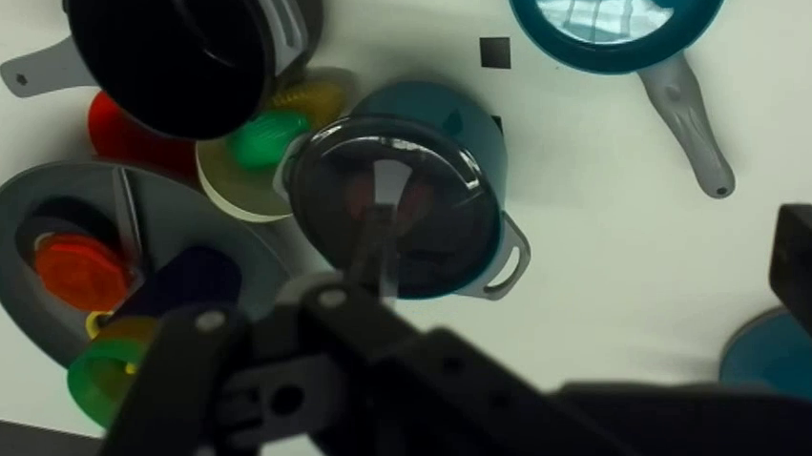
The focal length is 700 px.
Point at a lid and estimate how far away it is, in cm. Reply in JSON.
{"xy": [448, 220], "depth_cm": 37.3}
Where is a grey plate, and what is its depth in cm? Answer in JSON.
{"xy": [181, 223], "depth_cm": 49.9}
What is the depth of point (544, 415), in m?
0.082
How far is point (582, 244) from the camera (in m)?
0.478
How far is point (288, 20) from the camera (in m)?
0.333
